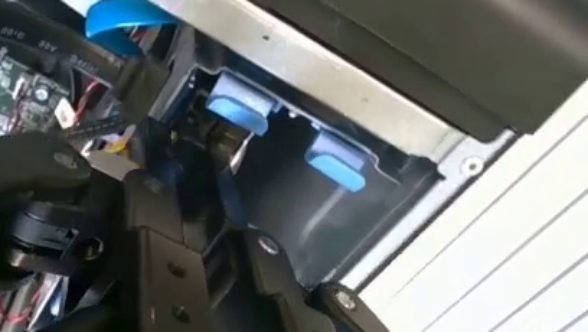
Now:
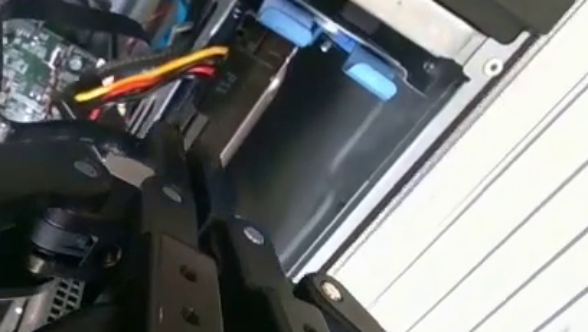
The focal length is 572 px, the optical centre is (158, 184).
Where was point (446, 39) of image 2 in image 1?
[418, 137]
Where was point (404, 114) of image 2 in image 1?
[377, 195]
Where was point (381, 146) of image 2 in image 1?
[351, 228]
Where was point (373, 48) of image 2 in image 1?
[341, 134]
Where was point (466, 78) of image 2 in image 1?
[441, 176]
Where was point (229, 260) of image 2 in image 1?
on the gripper
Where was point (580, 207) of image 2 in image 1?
[578, 235]
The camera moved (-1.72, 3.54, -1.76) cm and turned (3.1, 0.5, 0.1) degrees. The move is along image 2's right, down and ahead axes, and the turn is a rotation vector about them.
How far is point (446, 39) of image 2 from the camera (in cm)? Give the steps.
Same point in image 1: (418, 137)
Lens distortion: small
Without the rotation = (418, 137) rotated by (-3.1, -0.5, -0.1) degrees = (411, 168)
Parallax in y = 168 − 39 = 129 px
Pixels from centre = 168 − 184 = -16 px
Depth = (focal length × move down − pixels from centre × move ahead) ÷ parallax = (572 × 3.54 − (-16) × (-1.76)) ÷ 129 = (2024.88 − 28.16) ÷ 129 = 1996.72 ÷ 129 = 15.5 cm
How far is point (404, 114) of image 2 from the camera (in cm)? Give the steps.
Same point in image 1: (377, 195)
Lens distortion: small
Without the rotation = (377, 195) rotated by (-3.1, -0.5, -0.1) degrees = (372, 226)
Parallax in y = 226 − 114 = 112 px
Pixels from centre = 226 − 184 = 42 px
Depth = (focal length × move down − pixels from centre × move ahead) ÷ parallax = (572 × 3.54 − 42 × (-1.76)) ÷ 112 = (2024.88 − (-73.92)) ÷ 112 = 2098.8 ÷ 112 = 18.7 cm
